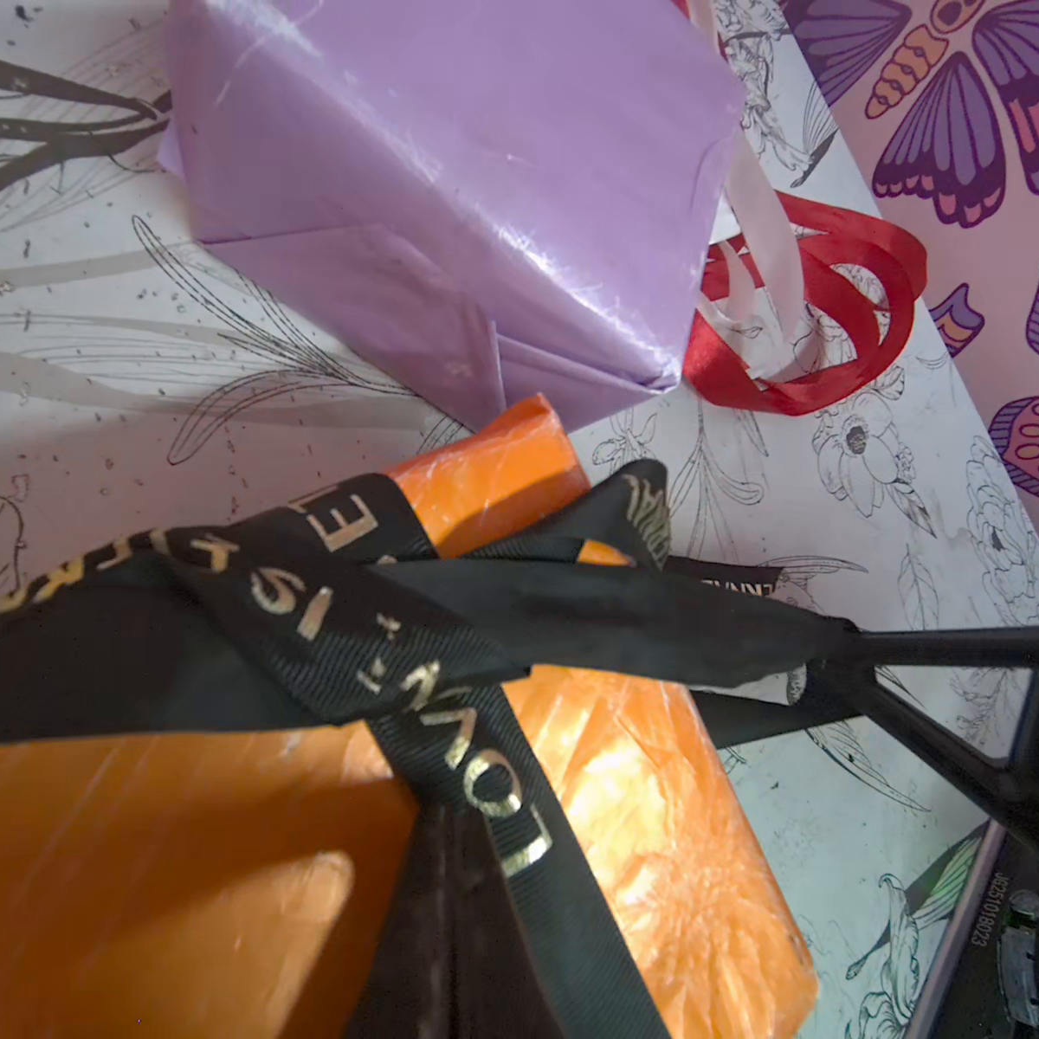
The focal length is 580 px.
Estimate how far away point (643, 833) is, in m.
0.115
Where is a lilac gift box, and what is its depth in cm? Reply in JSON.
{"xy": [455, 171], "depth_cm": 13.2}
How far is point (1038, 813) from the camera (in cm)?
17.6
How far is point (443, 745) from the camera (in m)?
0.095
